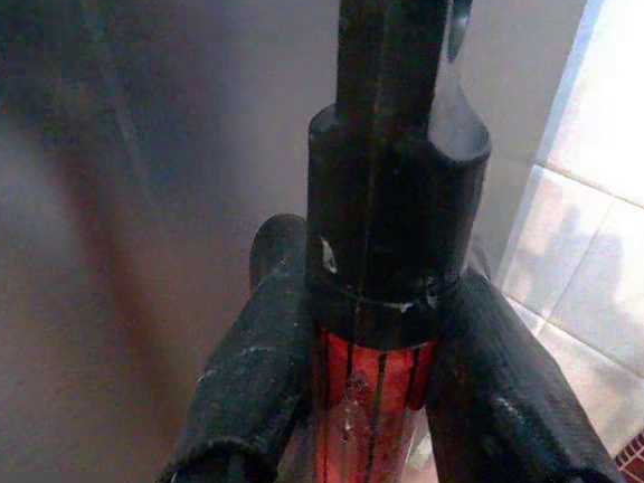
Input: Seen from the camera, which is farther off, pixel 557,176 or pixel 455,339? Tell me briefly.
Output: It would be pixel 557,176.
Input: Range to the red handle @ 369,417, in inches? Tell me briefly.
Output: The depth is 3.0 inches.
Input: Which one is less deep in the scene, pixel 631,58 or pixel 568,149? Tell me briefly.
Output: Pixel 631,58 is closer to the camera.
Input: Give an estimate of the distance between the red handle @ 369,417 and pixel 348,254. (Unit: inches) Tell me briefly.
Output: Straight line: 1.3 inches.
Input: Pixel 370,347 — depth, in inches? Tell me briefly.
Output: Estimated at 2.6 inches.
